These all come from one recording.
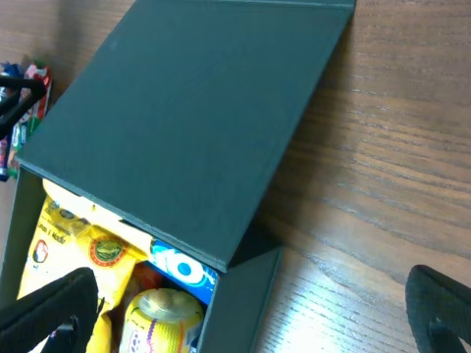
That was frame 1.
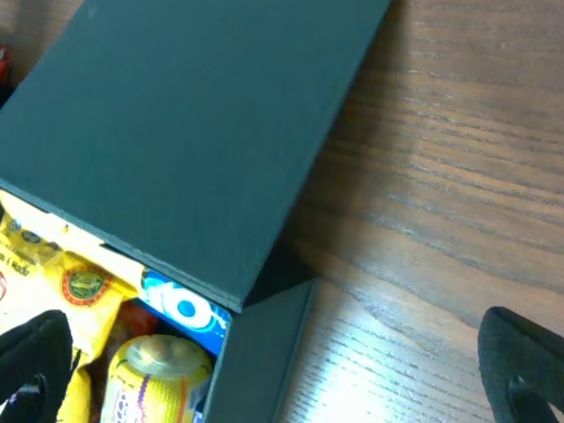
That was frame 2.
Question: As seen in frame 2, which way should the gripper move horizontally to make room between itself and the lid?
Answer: right

